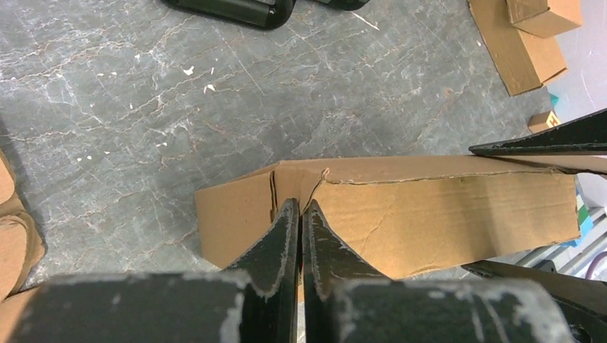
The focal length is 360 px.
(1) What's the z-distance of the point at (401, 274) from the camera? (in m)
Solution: Approx. 0.20 meters.
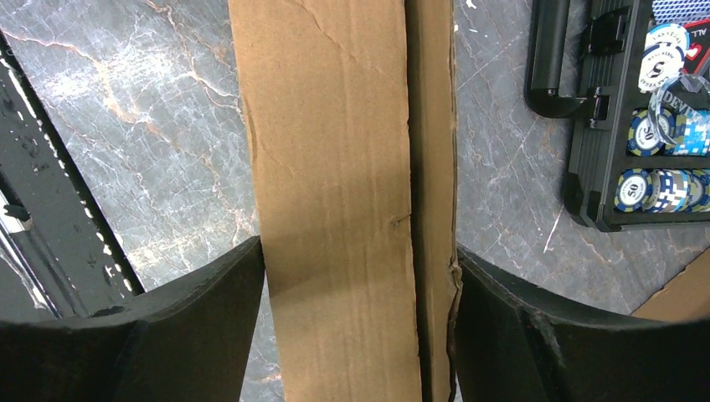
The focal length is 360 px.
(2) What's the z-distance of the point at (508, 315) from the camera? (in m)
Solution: Approx. 0.08 meters.
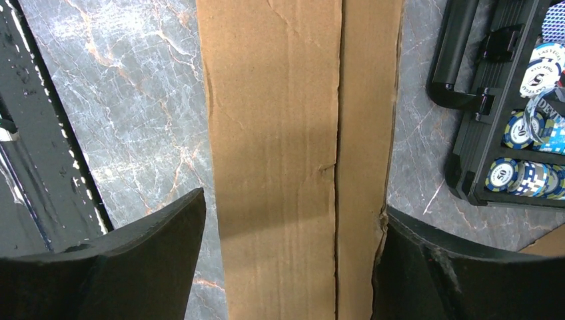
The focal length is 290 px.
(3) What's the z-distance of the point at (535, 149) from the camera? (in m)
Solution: Approx. 0.31 meters.
